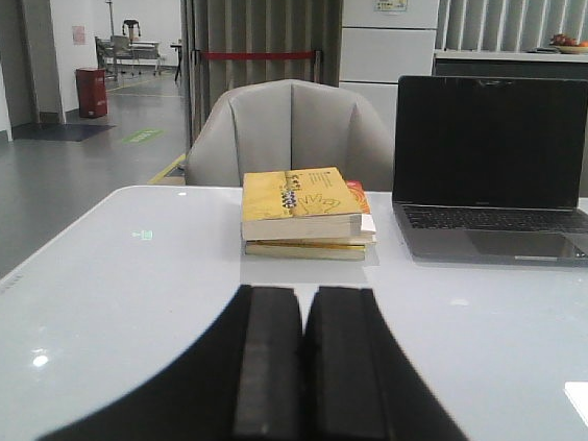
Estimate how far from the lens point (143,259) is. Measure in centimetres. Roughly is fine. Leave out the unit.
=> 65
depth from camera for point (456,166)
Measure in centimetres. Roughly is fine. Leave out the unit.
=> 82
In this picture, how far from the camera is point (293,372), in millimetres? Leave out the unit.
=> 86
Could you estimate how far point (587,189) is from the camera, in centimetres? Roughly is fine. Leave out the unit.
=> 101
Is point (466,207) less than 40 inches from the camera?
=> yes
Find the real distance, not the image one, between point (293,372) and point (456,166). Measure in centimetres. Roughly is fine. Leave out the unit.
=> 79
